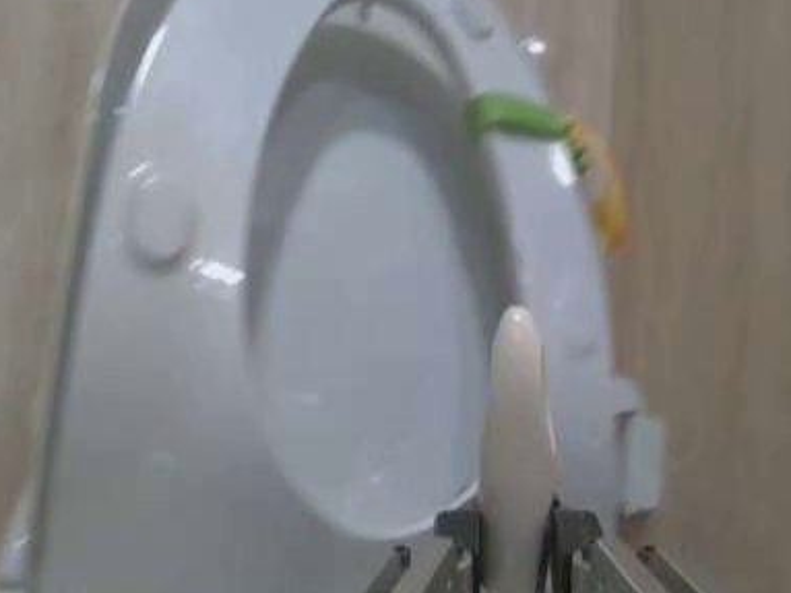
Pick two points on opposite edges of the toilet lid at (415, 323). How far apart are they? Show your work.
Physical size ≈ 35.0 cm
Opposite edges: (76, 282), (605, 346)
Apparent size = sqrt((605 - 76)^2 + (346 - 282)^2) = 533 px
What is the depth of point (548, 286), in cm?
51.3
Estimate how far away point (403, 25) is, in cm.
54.0
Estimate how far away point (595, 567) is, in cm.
16.6
